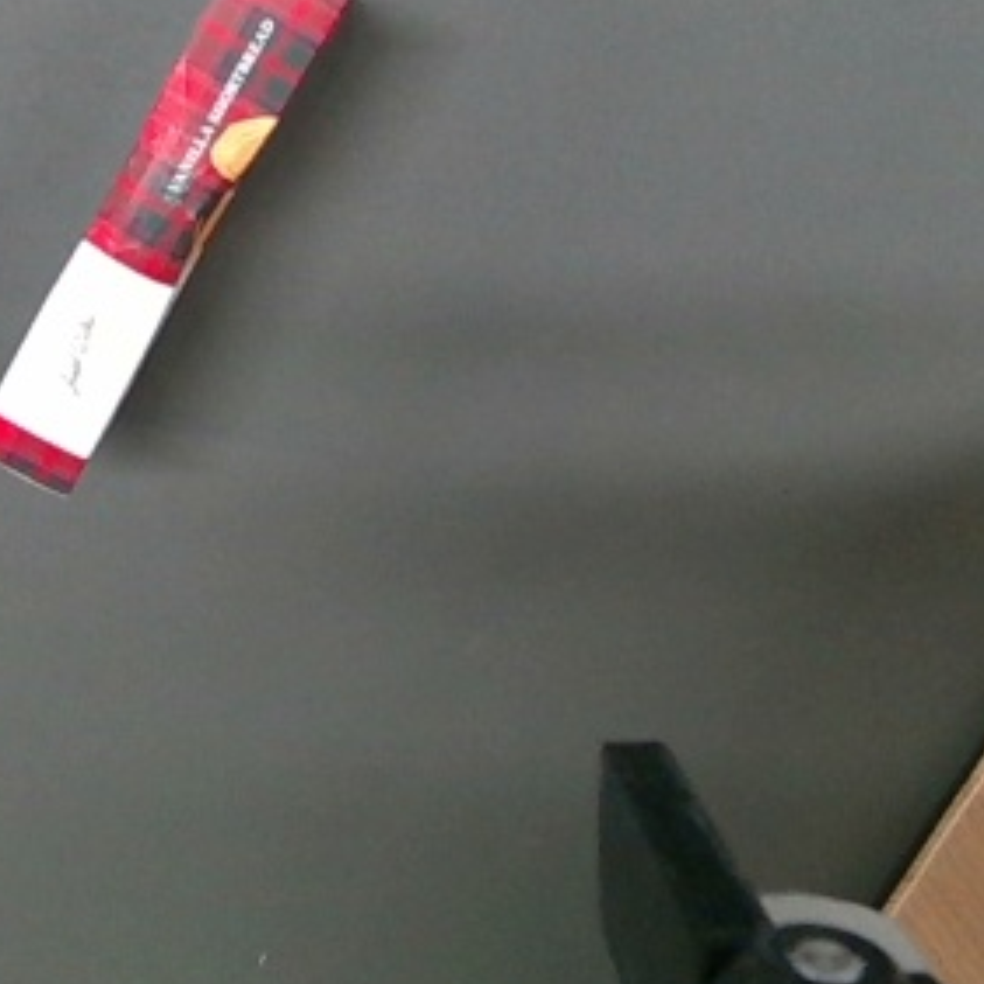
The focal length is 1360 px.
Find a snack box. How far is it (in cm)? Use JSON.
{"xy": [166, 204], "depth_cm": 46.8}
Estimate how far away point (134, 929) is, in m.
0.644
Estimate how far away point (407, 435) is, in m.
0.578
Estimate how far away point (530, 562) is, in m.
0.594
